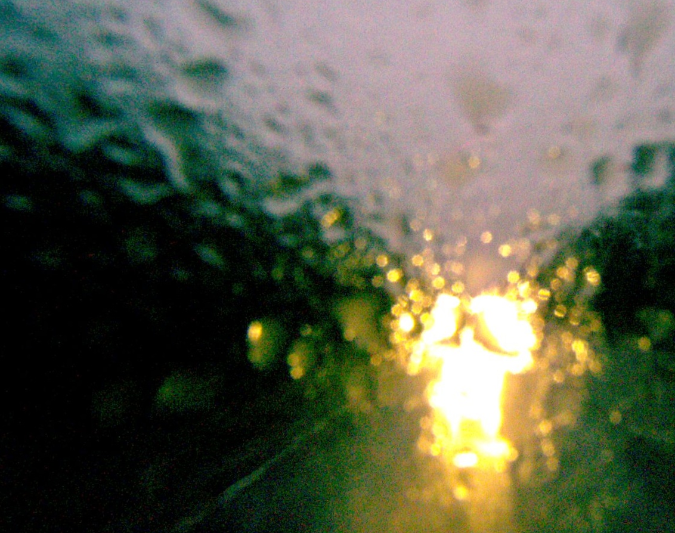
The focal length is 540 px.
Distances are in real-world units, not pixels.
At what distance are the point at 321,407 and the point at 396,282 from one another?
2166 inches

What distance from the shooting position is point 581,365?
13.4 meters

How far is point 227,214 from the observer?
27.7 m

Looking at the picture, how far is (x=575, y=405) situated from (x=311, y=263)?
69.5ft

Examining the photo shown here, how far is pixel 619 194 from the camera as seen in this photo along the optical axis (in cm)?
3536

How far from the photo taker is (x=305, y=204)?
56521 mm

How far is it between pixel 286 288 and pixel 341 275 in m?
3.83

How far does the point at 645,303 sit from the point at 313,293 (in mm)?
21059

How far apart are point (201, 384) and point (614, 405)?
10.8 meters

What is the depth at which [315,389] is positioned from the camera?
1172cm

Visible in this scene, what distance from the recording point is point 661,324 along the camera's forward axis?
2441 centimetres

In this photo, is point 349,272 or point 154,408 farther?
point 349,272

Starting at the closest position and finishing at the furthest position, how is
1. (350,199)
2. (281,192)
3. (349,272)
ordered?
(349,272) → (281,192) → (350,199)

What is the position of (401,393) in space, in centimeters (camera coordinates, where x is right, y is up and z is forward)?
(122, -249, 1061)

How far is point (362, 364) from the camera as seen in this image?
16.4 m

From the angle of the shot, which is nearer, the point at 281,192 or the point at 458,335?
the point at 458,335

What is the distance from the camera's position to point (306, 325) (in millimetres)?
25354

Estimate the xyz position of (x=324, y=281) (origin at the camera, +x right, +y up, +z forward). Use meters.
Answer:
(-0.69, -0.85, 32.46)

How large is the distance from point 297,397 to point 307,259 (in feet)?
59.9

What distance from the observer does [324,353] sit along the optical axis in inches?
1108

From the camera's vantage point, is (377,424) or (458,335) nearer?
(377,424)

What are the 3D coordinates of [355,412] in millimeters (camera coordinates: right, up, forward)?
(282, -2383, 8930)

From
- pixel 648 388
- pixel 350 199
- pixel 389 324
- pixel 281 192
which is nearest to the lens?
pixel 648 388
